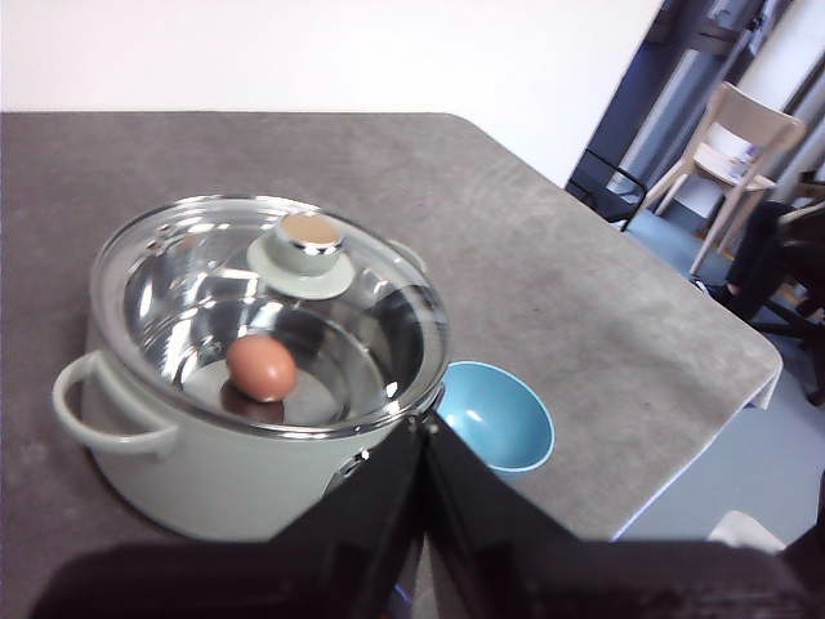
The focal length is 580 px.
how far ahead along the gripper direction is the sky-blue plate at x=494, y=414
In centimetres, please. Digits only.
36.4
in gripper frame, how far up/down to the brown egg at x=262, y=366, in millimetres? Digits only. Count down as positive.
112
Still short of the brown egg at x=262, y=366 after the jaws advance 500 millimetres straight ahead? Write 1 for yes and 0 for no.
0
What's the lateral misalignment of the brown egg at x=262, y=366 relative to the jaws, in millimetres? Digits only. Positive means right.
-114
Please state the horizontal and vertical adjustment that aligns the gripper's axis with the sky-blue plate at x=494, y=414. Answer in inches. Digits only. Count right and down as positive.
(2.7, 8.3)
